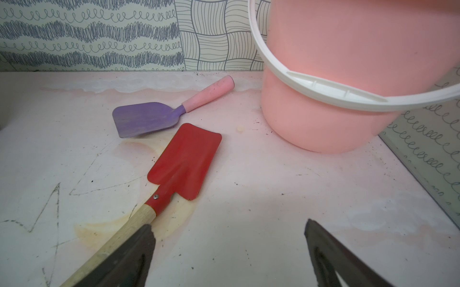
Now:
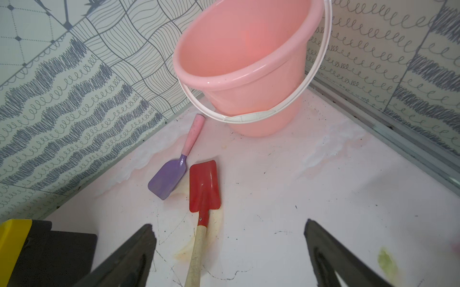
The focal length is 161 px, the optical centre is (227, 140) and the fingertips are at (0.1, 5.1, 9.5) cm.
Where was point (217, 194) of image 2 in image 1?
[200, 179]
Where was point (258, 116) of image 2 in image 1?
[344, 96]
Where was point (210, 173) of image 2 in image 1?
[207, 148]
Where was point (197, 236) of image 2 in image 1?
[132, 220]
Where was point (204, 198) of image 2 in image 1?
[179, 173]
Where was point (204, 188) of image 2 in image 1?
[185, 160]
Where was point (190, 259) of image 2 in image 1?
[96, 251]
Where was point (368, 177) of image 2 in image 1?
out of view
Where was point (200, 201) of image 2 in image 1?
[169, 173]
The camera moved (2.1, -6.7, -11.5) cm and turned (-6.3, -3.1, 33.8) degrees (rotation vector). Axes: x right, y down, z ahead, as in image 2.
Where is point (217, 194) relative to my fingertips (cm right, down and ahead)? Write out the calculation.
In image 1: (200, 179)
Lens distortion: small, but non-square pixels can throw off triangulation
Estimated depth ~ 30.9 cm
Right of the camera ~ -2.0 cm
Down from the camera ~ 9.7 cm
From the fingertips = (right, down, depth) - fingertips = (-2.0, 9.7, 30.9) - (0.1, 5.1, 9.5) = (-2.1, 4.6, 21.4) cm
Would the fingertips close on that exact spot? no
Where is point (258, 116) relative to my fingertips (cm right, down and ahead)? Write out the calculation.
In image 1: (344, 96)
Lens distortion: small
Without the rotation = (344, 96) rotated by (6.3, 3.1, -33.8) degrees = (310, 8)
Parallax in y = 8 - 116 = -108 px
Pixels from centre = 8 - 140 = -132 px
Depth = (focal length * move down - pixels from centre * move ahead) / parallax = (161 * (-6.7) - (-132) * (-11.5)) / (-108) = (-1078.7 - 1518) / (-108) = -2596.7 / (-108) = 24.0 cm
Right of the camera ~ 4.6 cm
Down from the camera ~ -3.3 cm
From the fingertips = (right, down, depth) - fingertips = (4.6, -3.3, 24.0) - (0.1, 5.1, 9.5) = (4.5, -8.4, 14.5) cm
Would the fingertips close on that exact spot? no
